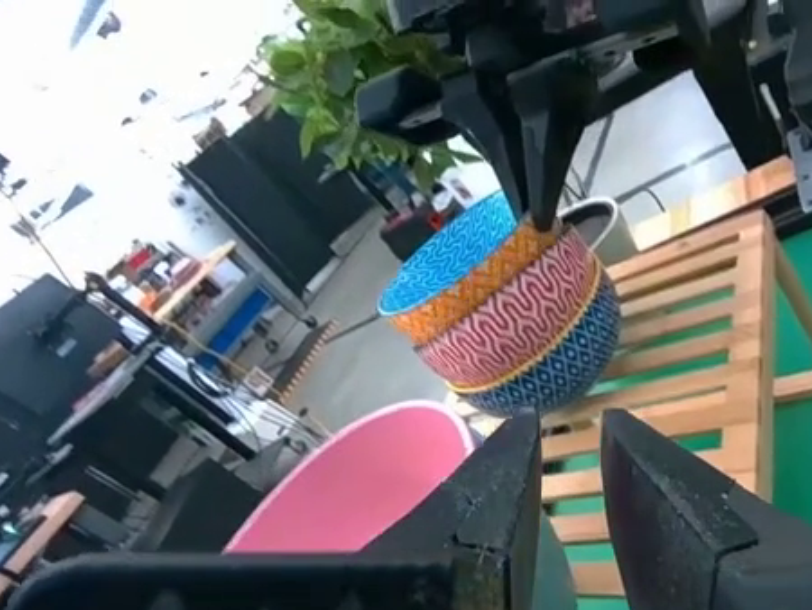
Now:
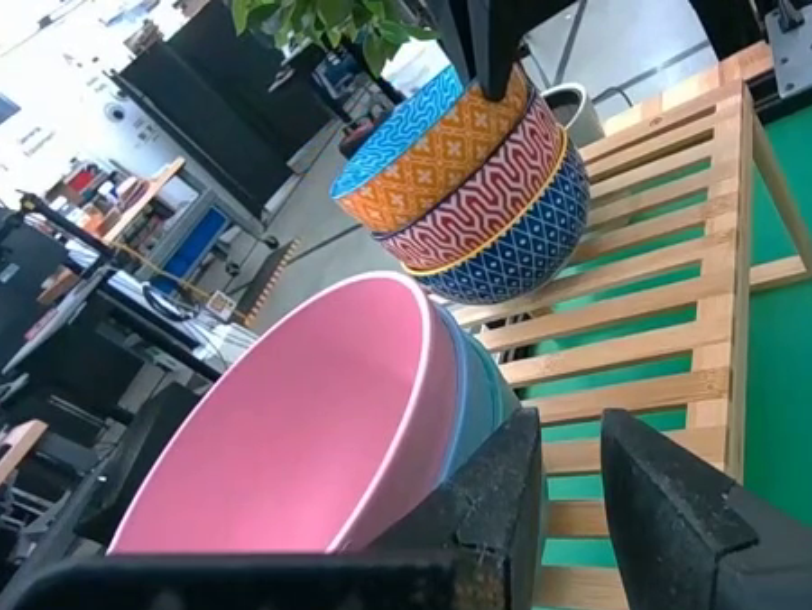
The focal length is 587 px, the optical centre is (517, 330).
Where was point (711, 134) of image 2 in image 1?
[735, 262]
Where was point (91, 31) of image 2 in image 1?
[164, 128]
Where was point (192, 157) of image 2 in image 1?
[243, 241]
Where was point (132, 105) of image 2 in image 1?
[193, 193]
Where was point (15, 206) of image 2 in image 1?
[80, 286]
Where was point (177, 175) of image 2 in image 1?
[228, 257]
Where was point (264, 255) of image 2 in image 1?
[303, 333]
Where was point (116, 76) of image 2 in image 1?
[182, 168]
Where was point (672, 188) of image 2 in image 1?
[698, 312]
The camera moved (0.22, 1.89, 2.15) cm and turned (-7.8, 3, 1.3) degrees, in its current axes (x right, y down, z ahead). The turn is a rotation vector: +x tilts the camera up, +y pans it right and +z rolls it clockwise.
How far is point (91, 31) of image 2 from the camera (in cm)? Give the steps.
Match in image 1: (164, 128)
Lens distortion: small
Corrected for the turn = (164, 128) rotated by (7.8, -3, -1.3) degrees = (92, 34)
Shift in y = 34 - 31 = 3 px, too small to triangulate
Depth by eye ≈ 457.1 cm
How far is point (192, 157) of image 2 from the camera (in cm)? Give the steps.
Match in image 1: (243, 241)
Lens distortion: small
Corrected for the turn = (243, 241) rotated by (7.8, -3, -1.3) degrees = (192, 160)
Shift in y = 160 - 157 = 3 px, too small to triangulate
Depth by eye ≈ 480.7 cm
